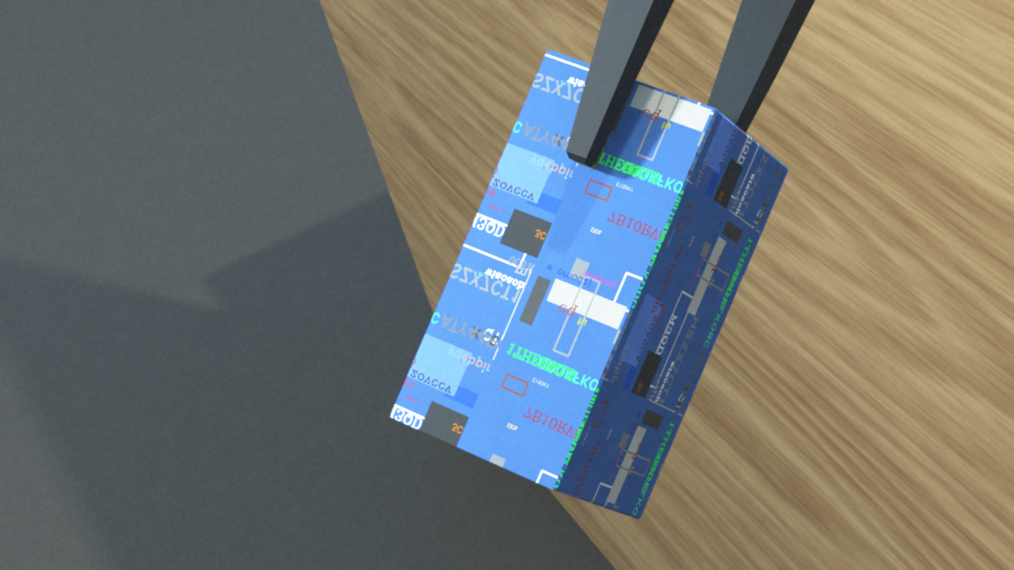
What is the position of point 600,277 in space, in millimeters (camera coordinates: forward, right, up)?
(741, 28, 2)

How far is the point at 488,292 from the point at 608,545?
160.8cm

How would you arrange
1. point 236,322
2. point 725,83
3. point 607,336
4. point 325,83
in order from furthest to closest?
point 325,83
point 236,322
point 725,83
point 607,336

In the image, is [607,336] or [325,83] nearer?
[607,336]

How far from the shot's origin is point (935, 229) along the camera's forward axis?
1.22m

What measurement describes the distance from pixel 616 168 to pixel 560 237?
0.03m

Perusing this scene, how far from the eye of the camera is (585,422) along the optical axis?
734 mm

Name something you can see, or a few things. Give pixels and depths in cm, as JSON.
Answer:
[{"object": "box", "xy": [592, 290], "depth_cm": 74.1}]

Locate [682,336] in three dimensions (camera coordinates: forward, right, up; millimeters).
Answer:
(773, 55, -16)

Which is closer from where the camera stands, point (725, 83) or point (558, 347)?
point (558, 347)

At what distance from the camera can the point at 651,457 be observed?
0.79 m

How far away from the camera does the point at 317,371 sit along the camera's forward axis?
2822mm

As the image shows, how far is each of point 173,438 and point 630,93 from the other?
2095 mm

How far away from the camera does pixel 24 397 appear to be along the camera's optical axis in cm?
296.6

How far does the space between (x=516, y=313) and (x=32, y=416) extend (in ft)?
7.38

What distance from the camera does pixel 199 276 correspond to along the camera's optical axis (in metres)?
3.10

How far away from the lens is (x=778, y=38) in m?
0.81

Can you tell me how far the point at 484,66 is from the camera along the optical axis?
1.95m
